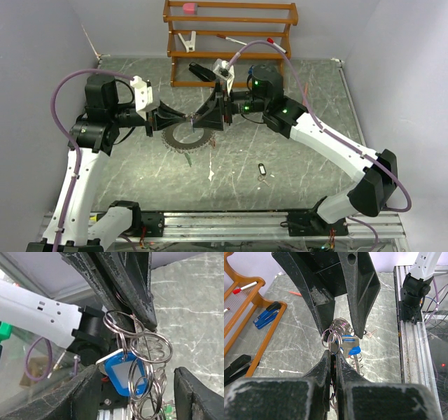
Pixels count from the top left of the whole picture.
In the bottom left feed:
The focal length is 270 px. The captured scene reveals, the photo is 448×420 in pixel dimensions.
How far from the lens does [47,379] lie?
2.158ft

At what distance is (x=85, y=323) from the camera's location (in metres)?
0.465

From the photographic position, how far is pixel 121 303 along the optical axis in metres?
0.154

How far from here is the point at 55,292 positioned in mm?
842

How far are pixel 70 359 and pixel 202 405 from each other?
1.912 feet

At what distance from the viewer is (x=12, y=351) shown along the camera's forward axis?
31.07 inches

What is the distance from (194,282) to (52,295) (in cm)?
43.9

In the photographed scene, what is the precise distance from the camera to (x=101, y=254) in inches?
5.70

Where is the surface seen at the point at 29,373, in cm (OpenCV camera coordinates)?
(-19.7, 9.1, 68.7)

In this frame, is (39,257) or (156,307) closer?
(156,307)

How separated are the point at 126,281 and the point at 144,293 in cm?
1.9

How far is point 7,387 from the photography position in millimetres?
716

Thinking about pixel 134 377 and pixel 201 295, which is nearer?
pixel 134 377

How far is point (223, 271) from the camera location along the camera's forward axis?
0.571 metres

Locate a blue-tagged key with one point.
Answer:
(124, 370)

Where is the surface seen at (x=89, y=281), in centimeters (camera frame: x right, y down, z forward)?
(-1.2, -3.0, 15.3)

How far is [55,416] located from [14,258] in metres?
0.733

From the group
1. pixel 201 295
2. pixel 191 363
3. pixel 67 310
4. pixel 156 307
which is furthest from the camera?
pixel 156 307
